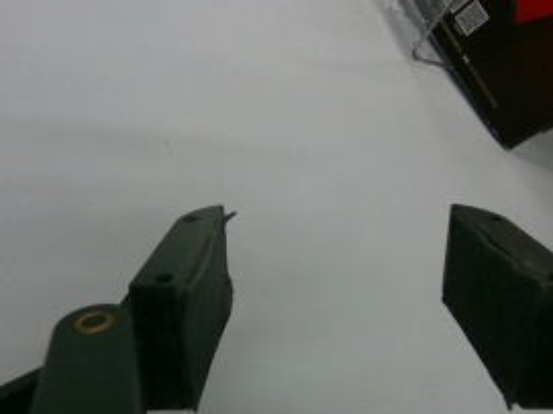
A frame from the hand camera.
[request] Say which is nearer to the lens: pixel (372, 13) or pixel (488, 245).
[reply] Pixel (488, 245)
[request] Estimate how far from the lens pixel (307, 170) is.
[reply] ~18.6 cm
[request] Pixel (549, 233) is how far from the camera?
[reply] ~23.8 cm
